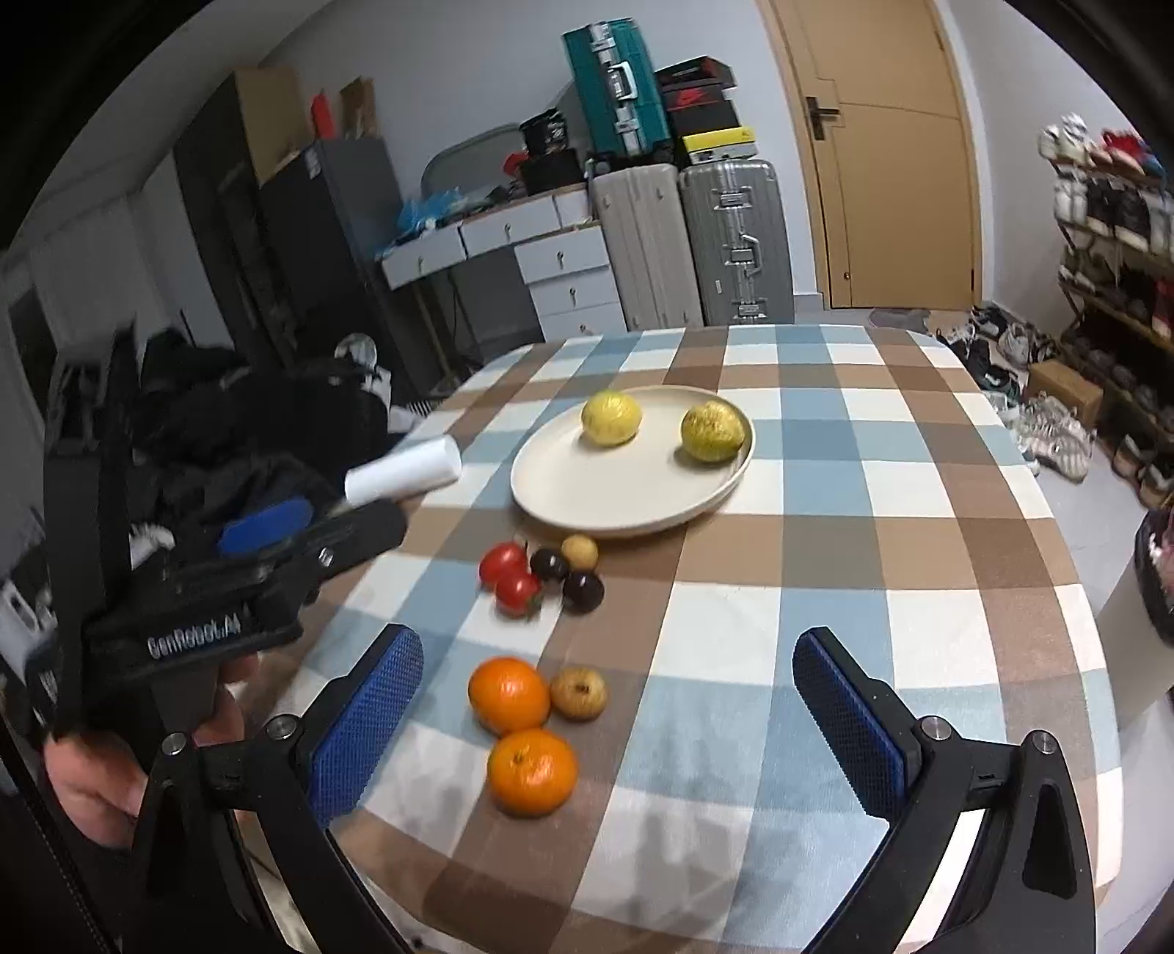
Question: A person stands across from the camera looking straight at it. To that person, is the white paper roll at (x=425, y=465) on the left or right side of the green fruit at (x=711, y=428)?
Answer: right

Question: If you stuck a marker halfway between the white paper roll at (x=425, y=465) and the green fruit at (x=711, y=428), which side of the marker would the white paper roll at (x=425, y=465) be on, left or right?
Answer: left

